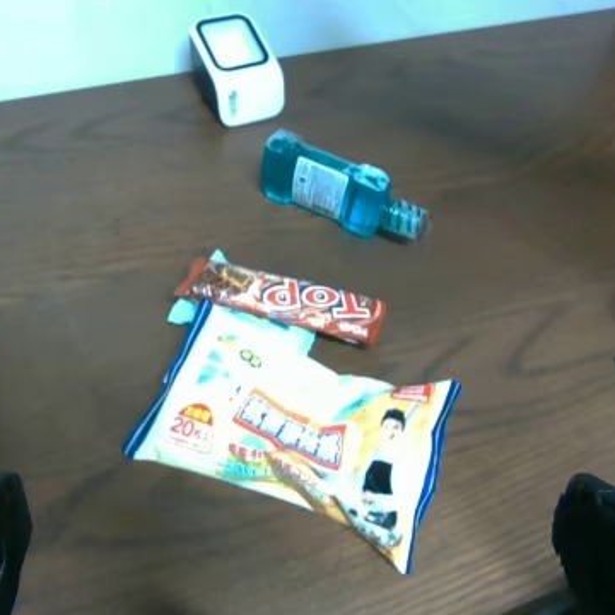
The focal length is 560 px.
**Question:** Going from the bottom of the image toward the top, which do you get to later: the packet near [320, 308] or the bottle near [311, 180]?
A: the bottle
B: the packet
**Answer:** A: the bottle

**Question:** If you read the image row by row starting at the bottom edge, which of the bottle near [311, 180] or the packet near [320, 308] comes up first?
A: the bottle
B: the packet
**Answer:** B: the packet

